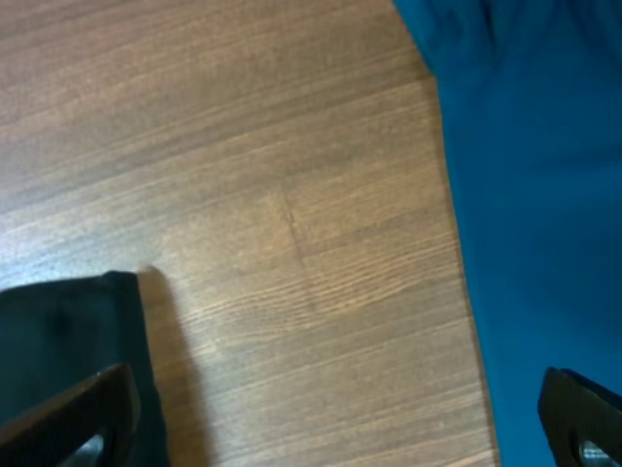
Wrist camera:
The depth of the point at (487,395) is 27.8 cm.
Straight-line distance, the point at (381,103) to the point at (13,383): 32.0 cm.
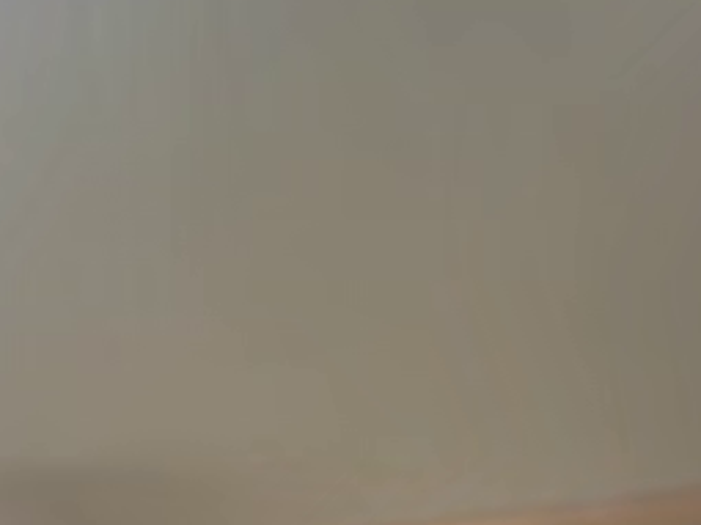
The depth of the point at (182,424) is 69.9 cm.
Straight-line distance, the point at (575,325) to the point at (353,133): 20.5 cm.
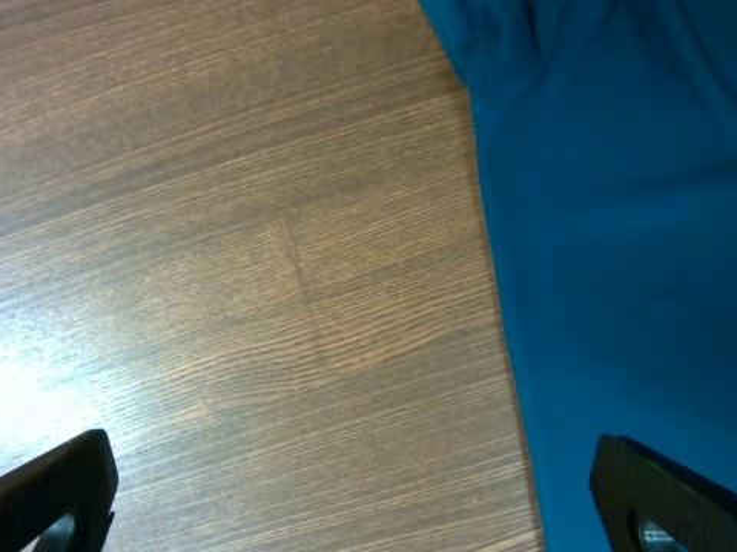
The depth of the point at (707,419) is 28.9 cm.
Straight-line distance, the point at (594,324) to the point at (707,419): 8.4 cm.
